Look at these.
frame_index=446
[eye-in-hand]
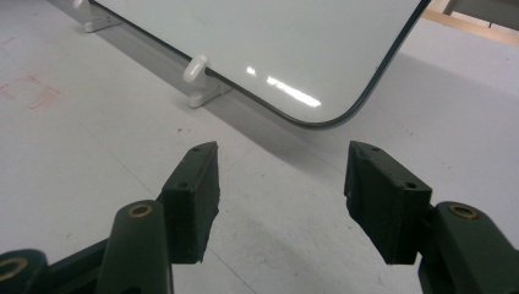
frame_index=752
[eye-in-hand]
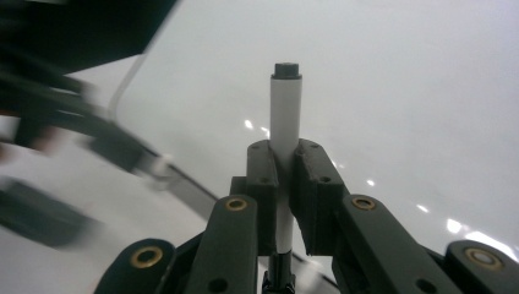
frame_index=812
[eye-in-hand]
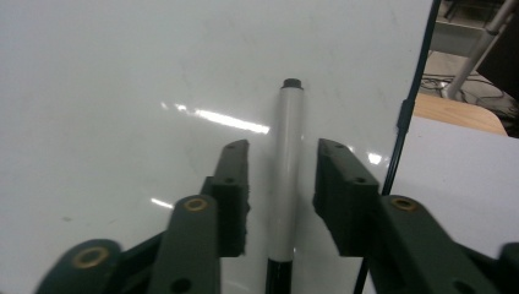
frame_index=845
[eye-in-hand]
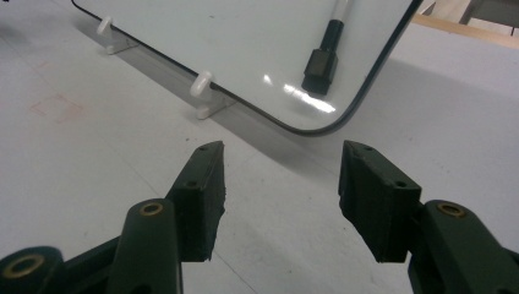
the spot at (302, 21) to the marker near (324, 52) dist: 1.4 inches
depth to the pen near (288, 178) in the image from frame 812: 3.6 inches
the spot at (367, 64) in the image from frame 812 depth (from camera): 4.6 inches
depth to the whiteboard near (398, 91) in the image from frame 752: 8.3 inches
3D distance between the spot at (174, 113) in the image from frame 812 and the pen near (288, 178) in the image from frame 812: 2.7 inches
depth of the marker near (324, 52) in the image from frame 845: 6.5 inches
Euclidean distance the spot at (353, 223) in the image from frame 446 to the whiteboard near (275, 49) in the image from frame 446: 4.7 inches
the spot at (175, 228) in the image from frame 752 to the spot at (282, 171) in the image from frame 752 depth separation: 5.8 inches
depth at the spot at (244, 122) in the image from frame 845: 8.9 inches
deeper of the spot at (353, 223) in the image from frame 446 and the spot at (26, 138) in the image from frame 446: the spot at (26, 138) in the image from frame 446
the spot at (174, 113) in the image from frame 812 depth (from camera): 5.1 inches
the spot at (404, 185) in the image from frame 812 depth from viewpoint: 9.6 inches
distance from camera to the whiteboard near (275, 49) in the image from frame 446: 6.9 inches
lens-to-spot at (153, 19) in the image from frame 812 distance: 5.4 inches
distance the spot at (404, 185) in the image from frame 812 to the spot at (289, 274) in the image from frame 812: 7.3 inches
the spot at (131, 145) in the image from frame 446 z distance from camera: 7.2 inches
